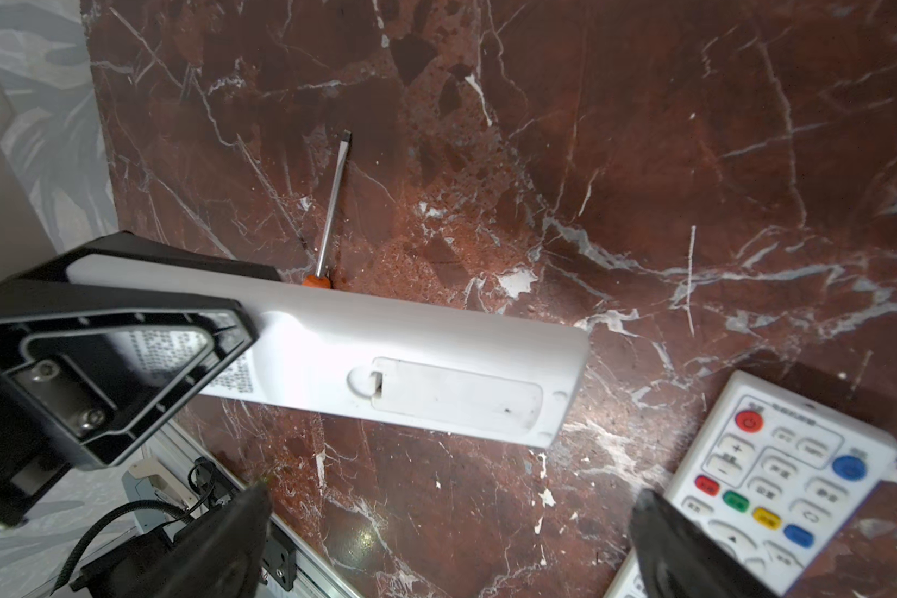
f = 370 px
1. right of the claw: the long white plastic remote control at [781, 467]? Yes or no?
Yes
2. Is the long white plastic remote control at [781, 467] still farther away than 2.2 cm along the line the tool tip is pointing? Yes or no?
Yes
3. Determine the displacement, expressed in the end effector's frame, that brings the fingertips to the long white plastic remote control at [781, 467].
Right by 13.1 cm; down by 3.1 cm; forward by 3.5 cm
